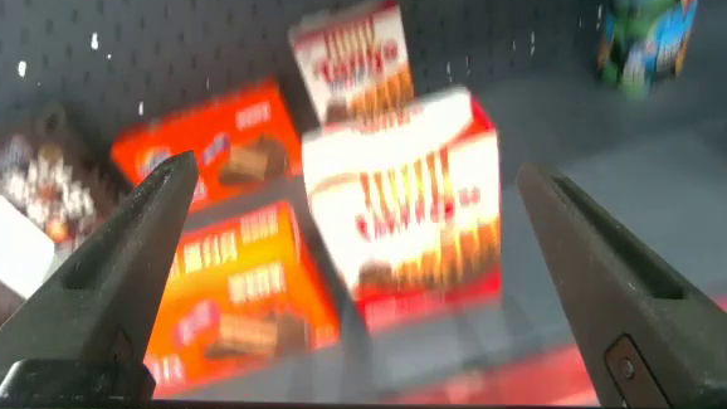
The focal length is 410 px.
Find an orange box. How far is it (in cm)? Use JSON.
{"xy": [237, 130], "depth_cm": 40.6}
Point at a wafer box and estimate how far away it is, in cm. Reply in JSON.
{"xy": [401, 169], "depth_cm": 20.2}
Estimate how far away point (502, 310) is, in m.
0.282
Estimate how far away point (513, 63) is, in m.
0.463
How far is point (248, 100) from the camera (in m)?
0.395
